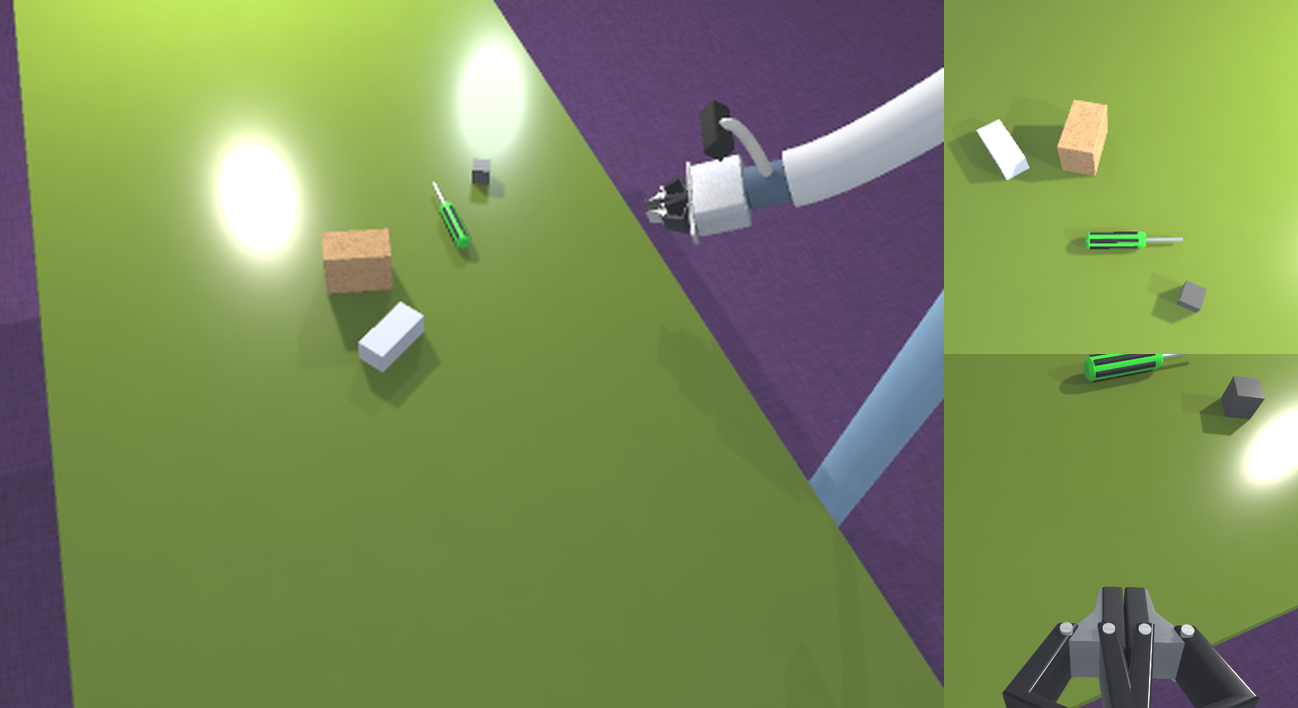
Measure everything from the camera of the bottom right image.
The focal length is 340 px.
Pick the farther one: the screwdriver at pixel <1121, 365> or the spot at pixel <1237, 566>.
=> The farther one is the screwdriver at pixel <1121, 365>.
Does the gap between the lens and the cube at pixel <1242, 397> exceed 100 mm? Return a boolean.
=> True
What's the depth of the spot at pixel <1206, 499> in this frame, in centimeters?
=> Close to 28 cm.
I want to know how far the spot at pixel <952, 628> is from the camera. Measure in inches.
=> 8 in or so.
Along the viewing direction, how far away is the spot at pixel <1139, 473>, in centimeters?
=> The camera is 28 cm from the spot at pixel <1139, 473>.
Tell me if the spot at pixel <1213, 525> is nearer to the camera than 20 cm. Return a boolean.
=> False
